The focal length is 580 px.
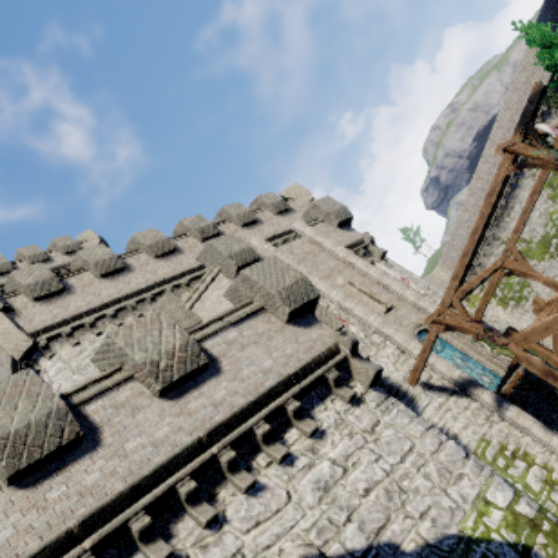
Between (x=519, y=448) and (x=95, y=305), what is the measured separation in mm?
17803

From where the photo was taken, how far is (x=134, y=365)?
1269 centimetres

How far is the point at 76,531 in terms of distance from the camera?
1011 centimetres

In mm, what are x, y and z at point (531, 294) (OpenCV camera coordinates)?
(20779, 1185, 45699)

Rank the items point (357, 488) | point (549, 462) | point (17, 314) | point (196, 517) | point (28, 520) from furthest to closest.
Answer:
point (17, 314)
point (549, 462)
point (357, 488)
point (196, 517)
point (28, 520)

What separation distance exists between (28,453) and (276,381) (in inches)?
199

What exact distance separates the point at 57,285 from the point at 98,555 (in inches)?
690

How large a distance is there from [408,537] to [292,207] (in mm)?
27221

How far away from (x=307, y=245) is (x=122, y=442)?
675 inches

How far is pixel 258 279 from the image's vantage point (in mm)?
15502

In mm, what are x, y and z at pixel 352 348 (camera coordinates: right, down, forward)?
(1932, 1719, 14862)

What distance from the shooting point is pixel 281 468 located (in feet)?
40.4

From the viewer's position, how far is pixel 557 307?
64.7ft

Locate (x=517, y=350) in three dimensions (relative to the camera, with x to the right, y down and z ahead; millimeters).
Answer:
(7552, 2215, 17809)

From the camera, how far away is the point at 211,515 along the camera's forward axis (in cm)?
1101

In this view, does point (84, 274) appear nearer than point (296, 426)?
No

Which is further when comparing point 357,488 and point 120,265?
point 120,265

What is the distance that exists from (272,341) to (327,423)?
242 centimetres

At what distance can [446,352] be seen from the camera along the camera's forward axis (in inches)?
917

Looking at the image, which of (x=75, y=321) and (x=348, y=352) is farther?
(x=75, y=321)

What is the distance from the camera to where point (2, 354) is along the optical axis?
80.3 ft

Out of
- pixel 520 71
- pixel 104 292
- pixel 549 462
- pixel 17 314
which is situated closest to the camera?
pixel 549 462

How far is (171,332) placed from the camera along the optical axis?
13.4 m
